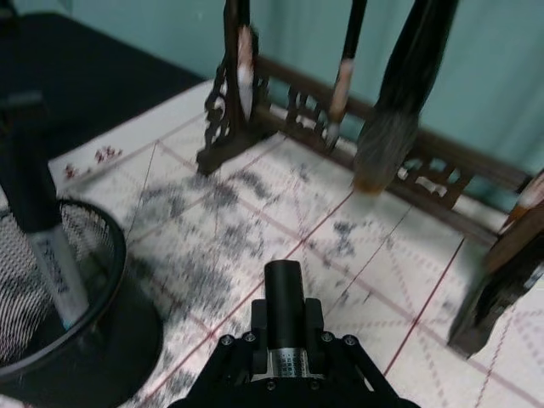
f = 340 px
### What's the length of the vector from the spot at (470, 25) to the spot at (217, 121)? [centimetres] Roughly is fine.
21 centimetres.

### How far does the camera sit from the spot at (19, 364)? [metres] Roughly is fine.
0.12 metres.

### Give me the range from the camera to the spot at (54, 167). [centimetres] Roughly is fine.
32 centimetres.

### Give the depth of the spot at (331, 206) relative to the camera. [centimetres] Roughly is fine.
29 centimetres.

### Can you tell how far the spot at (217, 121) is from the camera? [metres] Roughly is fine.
0.29 metres.

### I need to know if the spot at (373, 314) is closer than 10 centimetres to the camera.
No.

